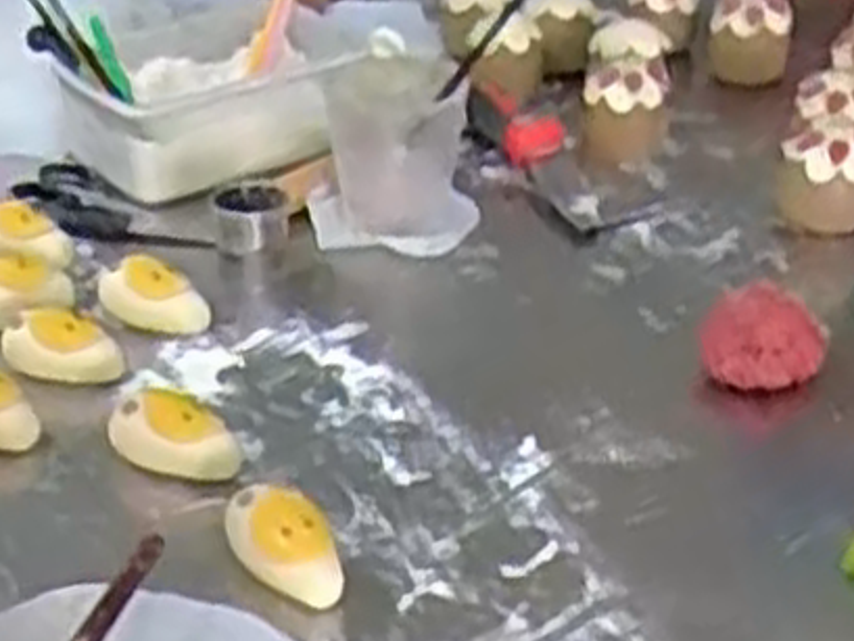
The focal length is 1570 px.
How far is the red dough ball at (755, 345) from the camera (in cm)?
84.1
